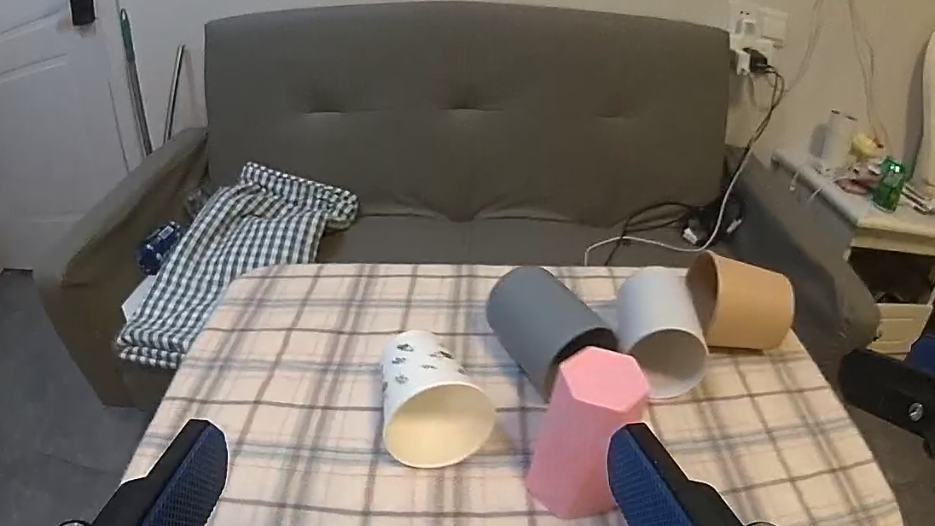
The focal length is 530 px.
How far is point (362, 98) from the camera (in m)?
1.035
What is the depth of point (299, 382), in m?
0.410
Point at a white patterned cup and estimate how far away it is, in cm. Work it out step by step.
Position in the image: (437, 417)
Edge pixels: (383, 437), (464, 369)
Apparent size = √((464 − 383)² + (437 − 369)²) = 106 px
True size ≈ 6.7 cm
Depth = focal length × true size / apparent size = 530 × 6.7 / 106 = 33.5 cm
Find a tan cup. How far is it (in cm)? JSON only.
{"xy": [745, 306], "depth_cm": 38.2}
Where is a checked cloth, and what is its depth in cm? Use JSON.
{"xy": [271, 218], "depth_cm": 97.3}
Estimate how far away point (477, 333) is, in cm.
46.2
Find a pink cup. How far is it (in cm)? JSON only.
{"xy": [603, 387], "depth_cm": 26.7}
